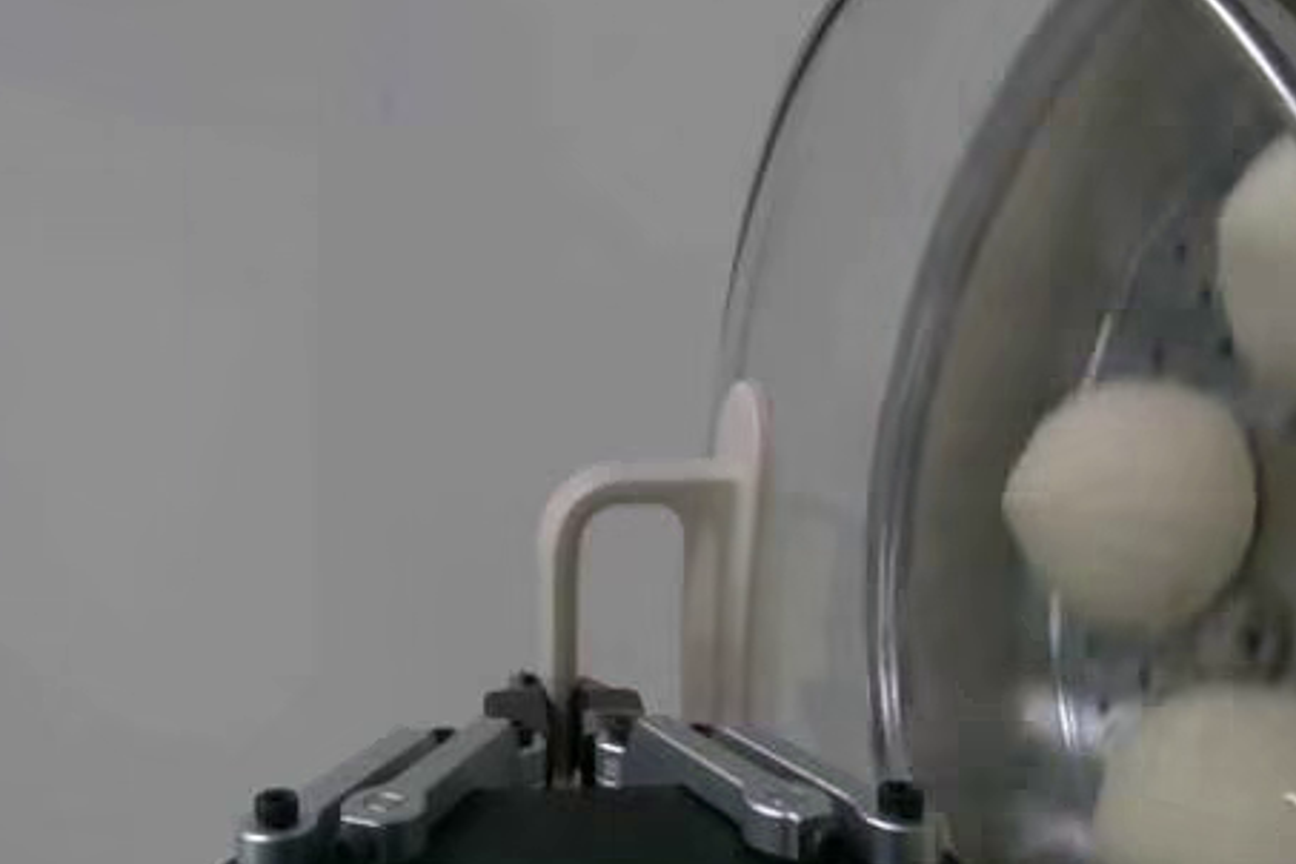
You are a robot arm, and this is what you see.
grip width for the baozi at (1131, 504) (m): 0.074
